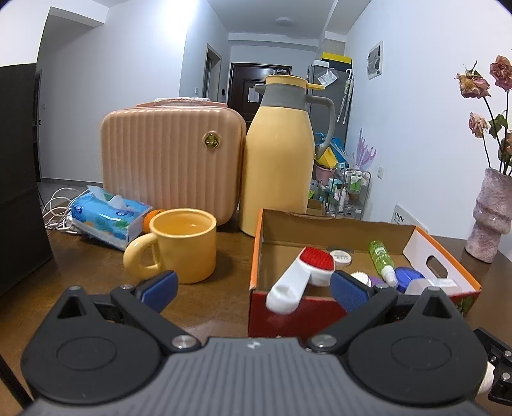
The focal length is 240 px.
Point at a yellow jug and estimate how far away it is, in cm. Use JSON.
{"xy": [276, 153], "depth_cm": 41.0}
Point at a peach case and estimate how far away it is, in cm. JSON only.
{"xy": [169, 159], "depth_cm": 42.2}
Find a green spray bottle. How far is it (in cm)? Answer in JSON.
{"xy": [379, 256], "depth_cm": 37.9}
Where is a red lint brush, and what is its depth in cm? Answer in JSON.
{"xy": [300, 272], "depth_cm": 25.1}
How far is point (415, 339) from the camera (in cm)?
5.1
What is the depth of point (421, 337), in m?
0.051
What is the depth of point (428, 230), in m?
1.005
